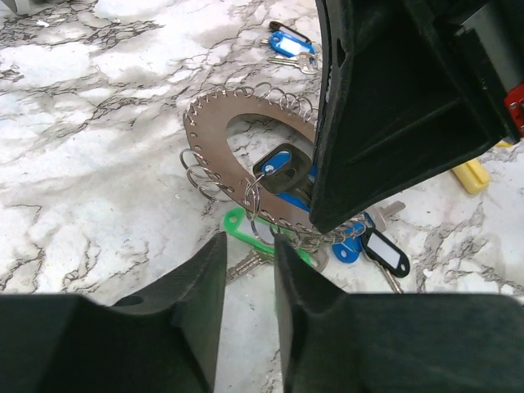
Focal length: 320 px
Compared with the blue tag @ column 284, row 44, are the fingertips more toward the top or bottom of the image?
bottom
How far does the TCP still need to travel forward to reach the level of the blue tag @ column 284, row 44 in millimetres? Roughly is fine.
241
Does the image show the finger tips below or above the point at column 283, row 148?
below
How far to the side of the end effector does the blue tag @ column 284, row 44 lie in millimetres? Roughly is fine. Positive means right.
27
